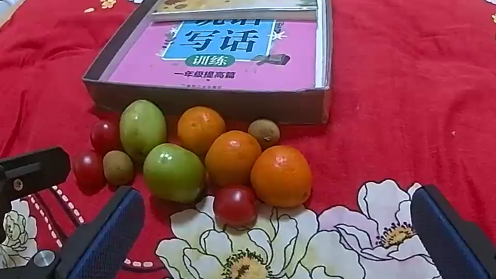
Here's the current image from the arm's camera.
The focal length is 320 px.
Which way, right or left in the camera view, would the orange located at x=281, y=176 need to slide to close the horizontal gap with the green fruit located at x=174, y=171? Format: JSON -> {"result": "left"}
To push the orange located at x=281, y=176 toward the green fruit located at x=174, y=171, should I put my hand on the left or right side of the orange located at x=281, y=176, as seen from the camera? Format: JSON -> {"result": "right"}
